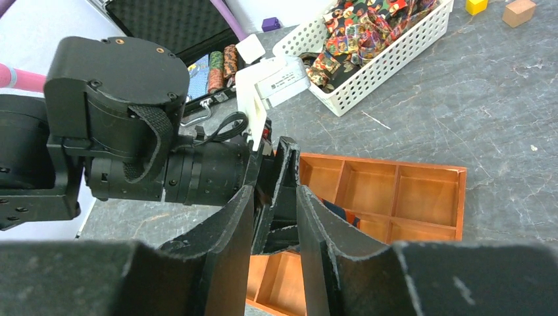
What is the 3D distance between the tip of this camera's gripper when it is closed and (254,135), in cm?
7.4

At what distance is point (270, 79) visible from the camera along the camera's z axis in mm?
202

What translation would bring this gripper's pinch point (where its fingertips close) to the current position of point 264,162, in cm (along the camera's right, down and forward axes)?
(-0.8, -1.4, 7.1)

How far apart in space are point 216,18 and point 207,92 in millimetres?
214

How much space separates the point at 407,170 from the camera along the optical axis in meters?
0.434

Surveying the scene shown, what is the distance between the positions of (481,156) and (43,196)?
52.0cm

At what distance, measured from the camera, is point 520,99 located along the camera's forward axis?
1.442ft

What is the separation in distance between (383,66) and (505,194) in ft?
0.916

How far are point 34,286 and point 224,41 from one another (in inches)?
33.17

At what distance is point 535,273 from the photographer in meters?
0.031

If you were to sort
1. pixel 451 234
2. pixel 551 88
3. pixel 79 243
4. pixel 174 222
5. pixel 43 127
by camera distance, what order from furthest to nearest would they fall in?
pixel 174 222
pixel 551 88
pixel 451 234
pixel 43 127
pixel 79 243

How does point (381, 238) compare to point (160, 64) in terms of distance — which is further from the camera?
point (381, 238)

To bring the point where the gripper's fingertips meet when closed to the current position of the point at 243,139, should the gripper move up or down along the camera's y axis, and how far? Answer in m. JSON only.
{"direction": "up", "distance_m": 0.032}

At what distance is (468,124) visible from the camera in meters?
0.456

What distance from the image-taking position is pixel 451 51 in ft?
1.720

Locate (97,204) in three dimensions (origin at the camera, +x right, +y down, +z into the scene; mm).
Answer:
(-492, 124, 769)

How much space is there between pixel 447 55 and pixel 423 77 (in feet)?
0.197

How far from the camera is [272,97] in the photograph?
0.683ft

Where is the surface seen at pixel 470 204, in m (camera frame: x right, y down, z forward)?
(0.278, 0.066, 0.407)

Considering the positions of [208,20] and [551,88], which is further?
[208,20]

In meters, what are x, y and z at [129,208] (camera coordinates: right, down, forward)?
(-0.369, 0.123, 0.707)

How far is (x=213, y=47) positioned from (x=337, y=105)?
458mm

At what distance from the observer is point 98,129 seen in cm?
16.3

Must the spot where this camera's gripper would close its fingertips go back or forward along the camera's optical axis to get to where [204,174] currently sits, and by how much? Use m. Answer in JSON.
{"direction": "forward", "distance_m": 0.063}

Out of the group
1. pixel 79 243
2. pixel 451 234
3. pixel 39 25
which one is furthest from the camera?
pixel 39 25

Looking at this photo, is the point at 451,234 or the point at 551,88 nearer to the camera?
the point at 451,234

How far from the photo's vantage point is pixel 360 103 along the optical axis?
558mm
